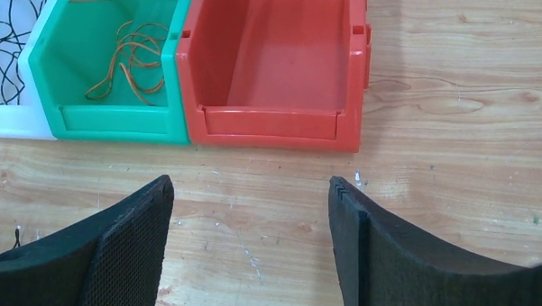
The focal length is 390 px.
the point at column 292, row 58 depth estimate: 33 cm
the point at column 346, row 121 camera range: 24 cm
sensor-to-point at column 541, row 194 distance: 24 cm
